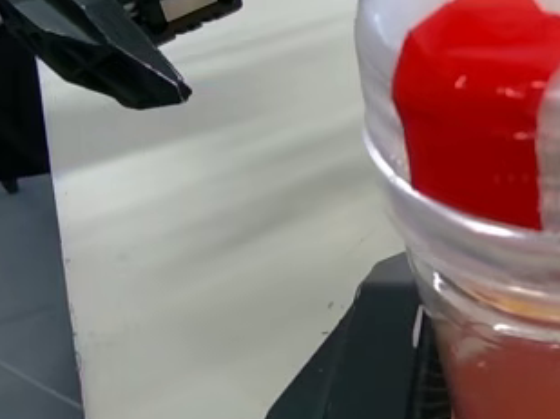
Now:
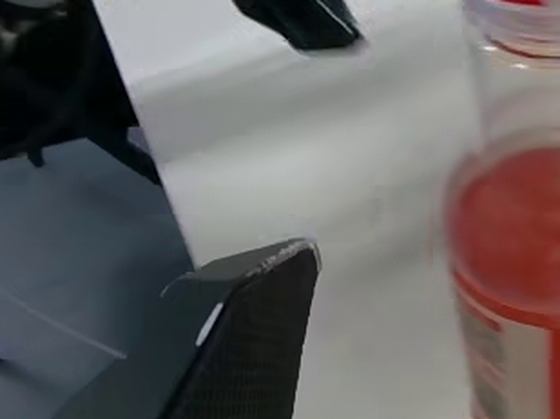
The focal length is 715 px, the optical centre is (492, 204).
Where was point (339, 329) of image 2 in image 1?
out of view
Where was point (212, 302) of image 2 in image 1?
on the gripper
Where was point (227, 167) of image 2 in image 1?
[147, 266]
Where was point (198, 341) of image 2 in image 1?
on the gripper
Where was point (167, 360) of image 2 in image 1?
on the gripper
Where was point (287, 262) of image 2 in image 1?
on the gripper
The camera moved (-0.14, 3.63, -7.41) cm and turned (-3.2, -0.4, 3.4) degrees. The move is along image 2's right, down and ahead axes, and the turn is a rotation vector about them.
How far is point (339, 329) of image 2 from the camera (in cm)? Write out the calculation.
In image 1: out of view, so can't triangulate
Depth by eye ≈ 29.1 cm
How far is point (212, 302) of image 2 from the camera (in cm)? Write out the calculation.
In image 1: it moves with the camera, so can't triangulate
Depth by eye ≈ 7.4 cm
